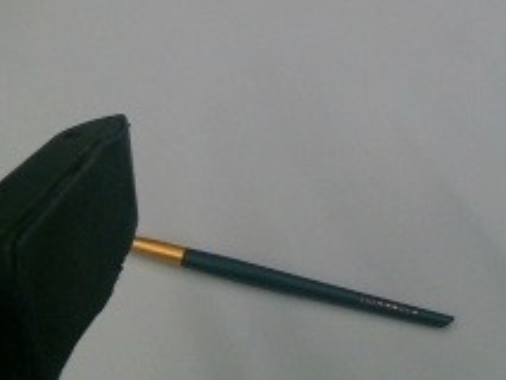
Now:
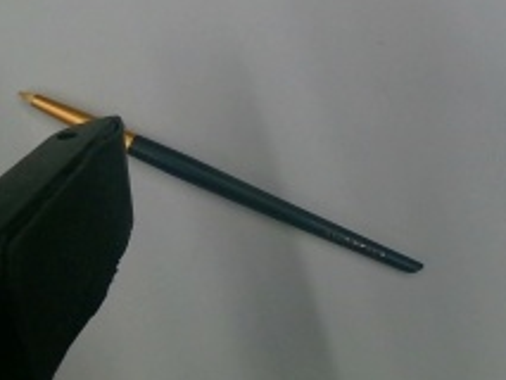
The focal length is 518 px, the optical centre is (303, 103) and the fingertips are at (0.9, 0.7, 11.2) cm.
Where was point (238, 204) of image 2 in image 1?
[278, 293]
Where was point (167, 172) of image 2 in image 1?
[216, 275]
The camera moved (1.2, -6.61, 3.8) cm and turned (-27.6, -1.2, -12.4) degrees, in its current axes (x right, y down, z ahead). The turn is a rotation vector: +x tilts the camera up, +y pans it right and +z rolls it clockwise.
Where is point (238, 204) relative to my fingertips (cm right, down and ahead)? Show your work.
Same point in image 1: (278, 293)
Lens distortion: small
Without the rotation = (278, 293) rotated by (27.6, 1.2, 12.4) degrees = (278, 29)
Disparity in y = 29 - 204 = -175 px
Pixels from centre = 29 - 103 = -74 px
Depth = (focal length * move down - pixels from centre * move ahead) / disparity = (518 * (-6.61) - (-74) * 3.8) / (-175) = (-3423.98 - (-281.2)) / (-175) = -3142.78 / (-175) = 18.0 cm
Right of the camera = (x - centre x) * depth / focal length = (238 - 303) * 18.0 / 518 = -2.3 cm
Down from the camera = (y - centre y) * depth / focal length = (204 - 103) * 18.0 / 518 = 3.5 cm
Offset = (right, down, depth) - fingertips = (-2.3, 3.5, 18.0) - (0.9, 0.7, 11.2) = (-3.2, 2.8, 6.8) cm
Between the fingers? no
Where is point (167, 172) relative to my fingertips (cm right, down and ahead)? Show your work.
Same point in image 1: (216, 275)
Lens distortion: small
Without the rotation = (216, 275) rotated by (27.6, 1.2, 12.4) degrees = (223, 0)
Disparity in y = 0 - 172 = -172 px
Pixels from centre = 0 - 103 = -103 px
Depth = (focal length * move down - pixels from centre * move ahead) / disparity = (518 * (-6.61) - (-103) * 3.8) / (-172) = (-3423.98 - (-391.4)) / (-172) = -3032.58 / (-172) = 17.6 cm
Right of the camera = (x - centre x) * depth / focal length = (167 - 303) * 17.6 / 518 = -4.6 cm
Down from the camera = (y - centre y) * depth / focal length = (172 - 103) * 17.6 / 518 = 2.3 cm
Offset = (right, down, depth) - fingertips = (-4.6, 2.3, 17.6) - (0.9, 0.7, 11.2) = (-5.5, 1.6, 6.4) cm
Between the fingers? no
